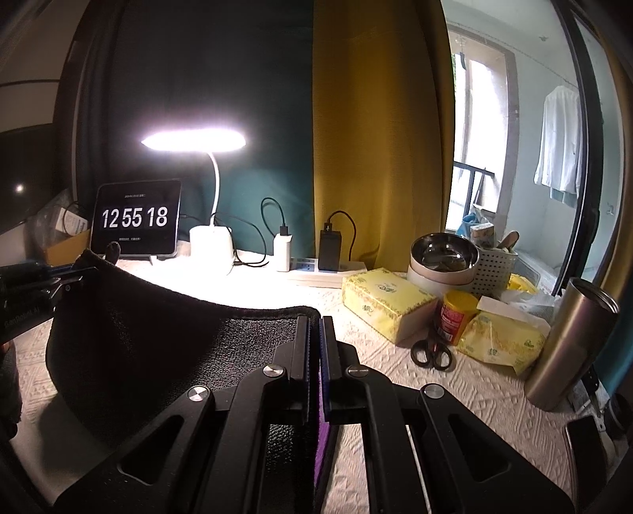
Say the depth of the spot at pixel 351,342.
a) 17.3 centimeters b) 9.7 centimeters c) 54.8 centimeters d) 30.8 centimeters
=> d
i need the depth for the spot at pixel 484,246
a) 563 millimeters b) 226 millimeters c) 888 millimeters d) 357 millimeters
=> d
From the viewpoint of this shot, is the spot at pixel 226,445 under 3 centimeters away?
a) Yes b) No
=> b
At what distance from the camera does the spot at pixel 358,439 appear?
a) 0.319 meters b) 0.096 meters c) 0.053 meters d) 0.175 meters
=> d
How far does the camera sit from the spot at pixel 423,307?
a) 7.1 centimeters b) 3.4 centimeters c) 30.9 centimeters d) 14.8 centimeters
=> c
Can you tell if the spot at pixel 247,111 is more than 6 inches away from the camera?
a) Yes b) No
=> a
